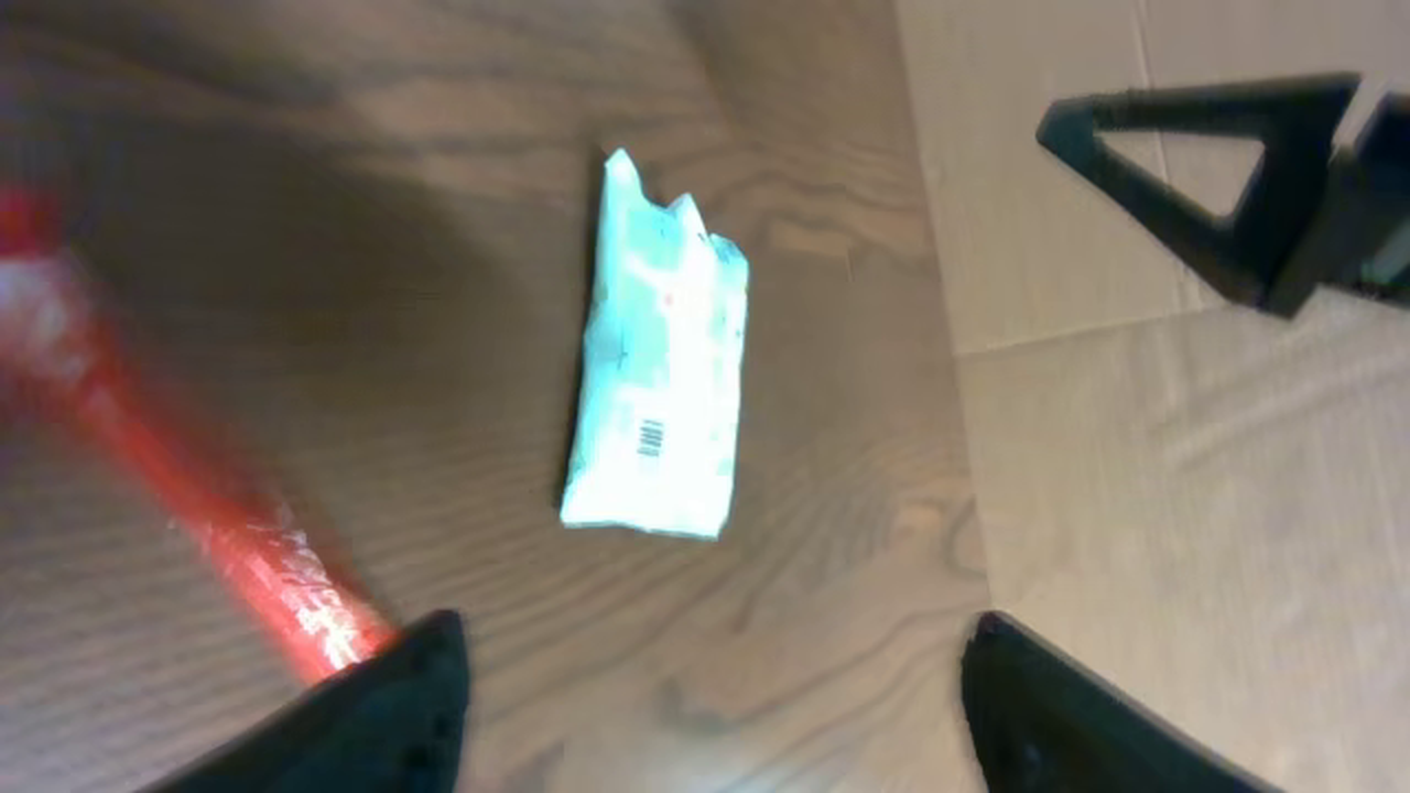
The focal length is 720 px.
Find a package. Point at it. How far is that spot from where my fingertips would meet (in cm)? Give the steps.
Where the fingertips would meet: at (703, 650), depth ≈ 9.5 cm
Package: at (664, 340), depth ≈ 26.4 cm
Ahead = object depth − fingertip depth = 26.4 − 9.5 = 16.9 cm
Right of the fingertips ≈ -1.6 cm
Down from the fingertips ≈ -5.4 cm
Straight-line distance = √(ahead² + right² + down²) = √(16.9² + (-1.6)² + (-5.4)²) = 17.8 cm
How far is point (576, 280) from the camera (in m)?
0.264
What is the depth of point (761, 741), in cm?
31.7
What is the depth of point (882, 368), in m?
0.479
